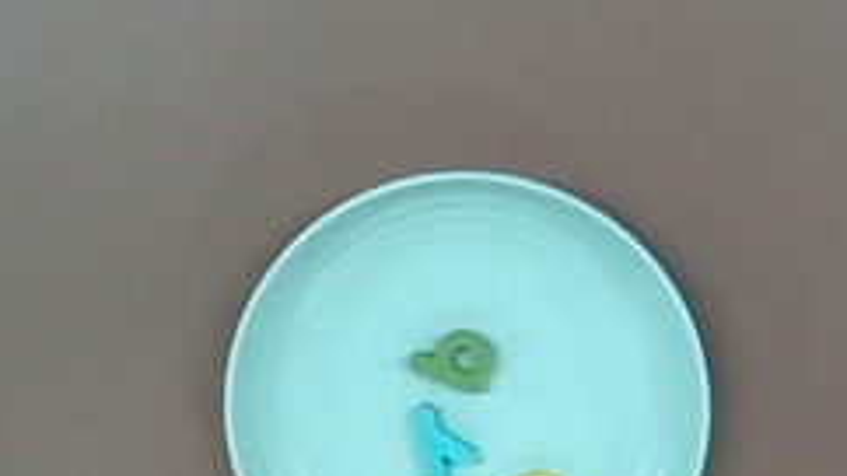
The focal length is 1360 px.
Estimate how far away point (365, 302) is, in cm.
56.4
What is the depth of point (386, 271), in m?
0.561
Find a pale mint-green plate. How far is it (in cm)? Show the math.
Location: (596, 400)
Opposite edges: (225, 407), (708, 407)
Span in pixels = 708 - 225 = 483 px
Actual span: about 19.9 cm
Depth = focal length * actual span / span in pixels = 1360 * 19.9 / 483 = 56.0 cm
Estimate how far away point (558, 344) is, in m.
0.569
